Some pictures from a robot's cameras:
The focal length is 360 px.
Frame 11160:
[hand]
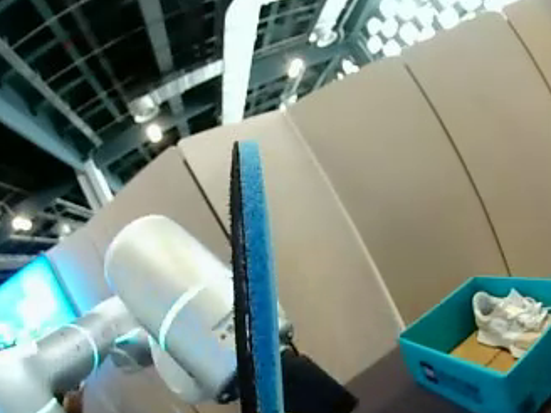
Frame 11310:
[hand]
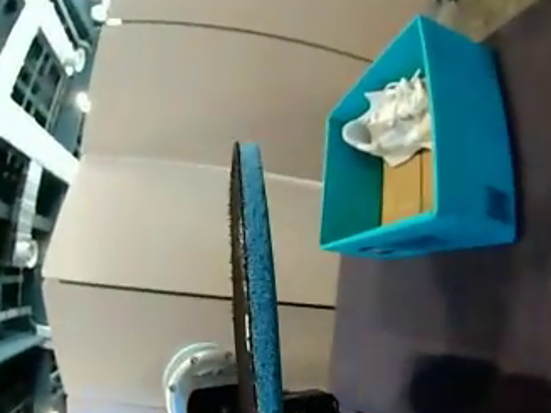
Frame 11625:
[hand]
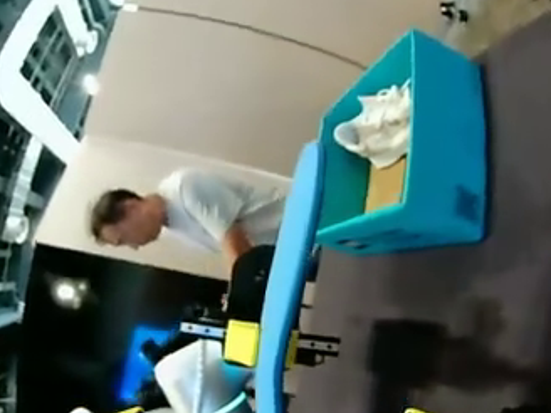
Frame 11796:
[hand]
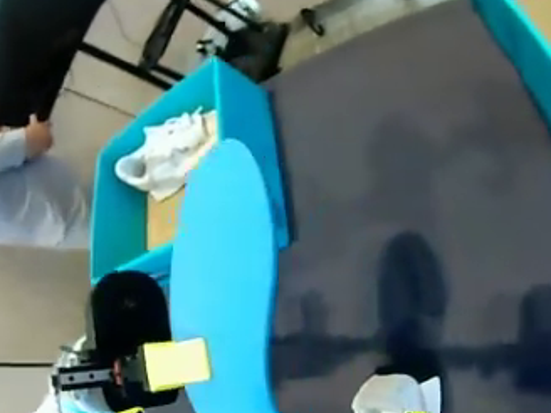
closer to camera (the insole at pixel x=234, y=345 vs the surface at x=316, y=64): the insole at pixel x=234, y=345
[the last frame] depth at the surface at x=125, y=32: 180 cm
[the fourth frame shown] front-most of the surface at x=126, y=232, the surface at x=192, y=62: the surface at x=126, y=232
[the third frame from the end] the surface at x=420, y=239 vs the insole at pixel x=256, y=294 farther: the surface at x=420, y=239
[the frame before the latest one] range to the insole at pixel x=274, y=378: 16 cm
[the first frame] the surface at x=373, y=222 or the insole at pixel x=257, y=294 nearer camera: the insole at pixel x=257, y=294
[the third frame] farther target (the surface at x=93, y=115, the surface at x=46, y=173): the surface at x=46, y=173
